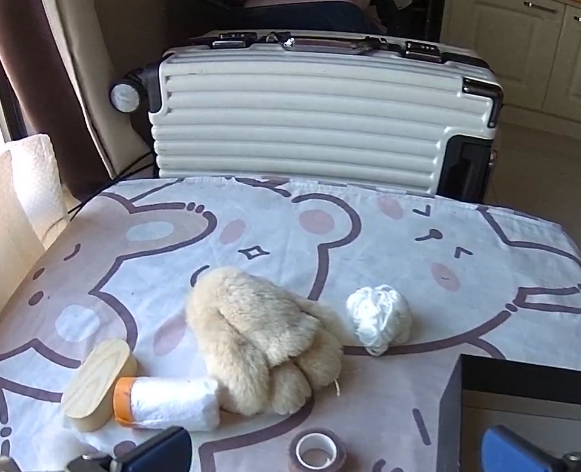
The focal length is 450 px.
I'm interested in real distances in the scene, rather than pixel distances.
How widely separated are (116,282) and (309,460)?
0.929 ft

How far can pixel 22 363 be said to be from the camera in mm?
367

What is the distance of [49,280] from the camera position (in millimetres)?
461

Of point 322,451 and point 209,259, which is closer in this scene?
point 322,451

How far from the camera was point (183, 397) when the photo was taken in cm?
30.7

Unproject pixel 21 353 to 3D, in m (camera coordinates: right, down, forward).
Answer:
(-0.271, 0.102, 0.376)

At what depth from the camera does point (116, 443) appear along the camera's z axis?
0.302m

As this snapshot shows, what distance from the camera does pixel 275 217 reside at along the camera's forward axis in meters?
0.552

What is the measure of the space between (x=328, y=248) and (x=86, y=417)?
0.310 meters

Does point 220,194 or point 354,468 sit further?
point 220,194

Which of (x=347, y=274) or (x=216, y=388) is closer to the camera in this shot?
(x=216, y=388)

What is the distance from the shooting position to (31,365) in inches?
14.38

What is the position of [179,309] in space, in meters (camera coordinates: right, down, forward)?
(-0.108, 0.068, 0.422)

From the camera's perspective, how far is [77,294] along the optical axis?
44.3cm

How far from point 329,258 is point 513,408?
0.251 m

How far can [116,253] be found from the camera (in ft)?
1.625

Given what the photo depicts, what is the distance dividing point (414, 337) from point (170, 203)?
354 mm

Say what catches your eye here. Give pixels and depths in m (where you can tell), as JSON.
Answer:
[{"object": "beige plush toy", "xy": [264, 336], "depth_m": 0.333}, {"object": "wooden oval block", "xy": [97, 386]}, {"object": "white ribbed suitcase", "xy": [319, 109]}, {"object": "black open box", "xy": [550, 443]}, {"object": "brown tape roll", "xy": [319, 458], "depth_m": 0.291}, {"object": "white yarn ball", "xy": [378, 317], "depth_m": 0.358}]
